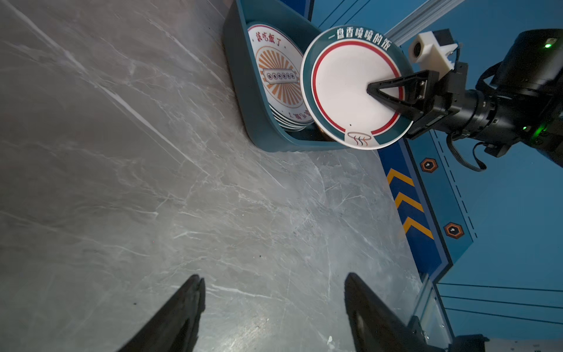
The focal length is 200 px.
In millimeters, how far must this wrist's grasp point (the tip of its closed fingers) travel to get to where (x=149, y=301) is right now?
147

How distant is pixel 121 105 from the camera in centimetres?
20.3

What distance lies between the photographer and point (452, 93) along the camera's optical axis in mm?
245

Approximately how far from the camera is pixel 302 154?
38.3 cm

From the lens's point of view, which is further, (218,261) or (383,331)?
(218,261)

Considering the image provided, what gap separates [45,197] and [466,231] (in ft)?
2.871

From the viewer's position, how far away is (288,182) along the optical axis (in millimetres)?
335

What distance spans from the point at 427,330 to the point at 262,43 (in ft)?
2.553

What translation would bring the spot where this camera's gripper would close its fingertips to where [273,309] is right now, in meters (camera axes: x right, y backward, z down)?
(-0.001, -0.157, 0.111)

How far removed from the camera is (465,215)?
1.916 ft

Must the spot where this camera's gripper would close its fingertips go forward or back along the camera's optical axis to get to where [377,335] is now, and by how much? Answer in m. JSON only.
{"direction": "back", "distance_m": 0.023}

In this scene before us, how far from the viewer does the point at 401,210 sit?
2.293 ft

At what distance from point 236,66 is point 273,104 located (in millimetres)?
75

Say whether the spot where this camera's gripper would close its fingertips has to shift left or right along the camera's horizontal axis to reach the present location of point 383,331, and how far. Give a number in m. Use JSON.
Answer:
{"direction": "right", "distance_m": 0.038}

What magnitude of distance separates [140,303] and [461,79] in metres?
0.416

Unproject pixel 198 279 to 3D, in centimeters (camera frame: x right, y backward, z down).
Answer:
(-3.4, -8.8, 4.5)

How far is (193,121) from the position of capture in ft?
0.823

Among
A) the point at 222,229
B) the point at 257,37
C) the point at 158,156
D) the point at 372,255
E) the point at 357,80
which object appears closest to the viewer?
the point at 158,156

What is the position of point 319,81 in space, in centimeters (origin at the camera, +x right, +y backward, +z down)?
(6.6, -29.1, -12.6)

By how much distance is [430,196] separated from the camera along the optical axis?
2.099 feet

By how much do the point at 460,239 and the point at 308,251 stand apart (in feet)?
1.908

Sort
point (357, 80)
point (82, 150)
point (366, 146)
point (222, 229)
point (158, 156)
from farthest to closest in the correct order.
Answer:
point (357, 80)
point (366, 146)
point (222, 229)
point (158, 156)
point (82, 150)

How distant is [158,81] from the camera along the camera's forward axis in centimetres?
23.5

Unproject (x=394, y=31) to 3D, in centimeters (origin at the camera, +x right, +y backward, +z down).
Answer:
(39.5, -64.5, -43.2)

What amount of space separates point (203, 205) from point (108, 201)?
8.5 cm

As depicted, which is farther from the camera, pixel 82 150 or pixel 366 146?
pixel 366 146

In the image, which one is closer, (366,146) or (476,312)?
(366,146)
